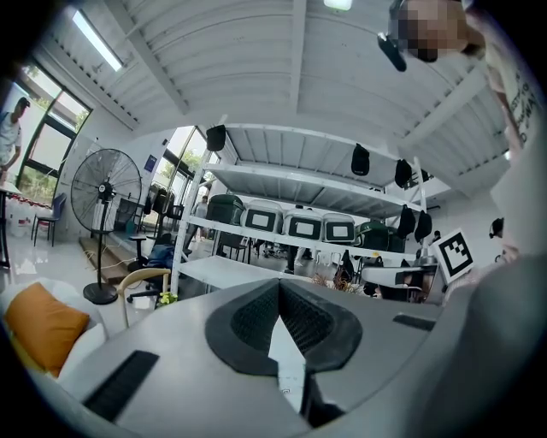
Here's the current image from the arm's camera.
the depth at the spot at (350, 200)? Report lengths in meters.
I'd estimate 1.02 m.
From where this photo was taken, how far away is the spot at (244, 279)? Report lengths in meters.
Maybe 0.89 m.
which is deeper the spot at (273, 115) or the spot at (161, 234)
My answer is the spot at (273, 115).
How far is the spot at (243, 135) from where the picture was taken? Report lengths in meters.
1.06 m.
